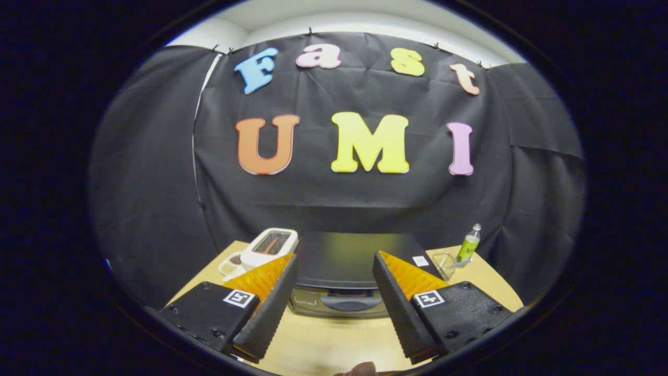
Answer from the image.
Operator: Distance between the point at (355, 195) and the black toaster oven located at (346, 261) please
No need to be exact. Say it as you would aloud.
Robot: forty-six centimetres
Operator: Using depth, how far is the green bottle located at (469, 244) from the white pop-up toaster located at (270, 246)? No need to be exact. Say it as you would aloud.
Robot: sixty-two centimetres
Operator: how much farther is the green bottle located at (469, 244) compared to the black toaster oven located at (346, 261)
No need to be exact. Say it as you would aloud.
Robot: ten centimetres
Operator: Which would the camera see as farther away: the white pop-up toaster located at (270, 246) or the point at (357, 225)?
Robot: the point at (357, 225)
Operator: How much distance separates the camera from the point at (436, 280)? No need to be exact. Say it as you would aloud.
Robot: nine centimetres
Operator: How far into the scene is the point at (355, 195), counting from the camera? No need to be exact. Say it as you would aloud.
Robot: seventy-four centimetres
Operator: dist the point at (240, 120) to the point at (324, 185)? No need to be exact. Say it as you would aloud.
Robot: fifty-eight centimetres
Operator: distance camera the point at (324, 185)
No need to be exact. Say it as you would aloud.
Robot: seventy-three centimetres
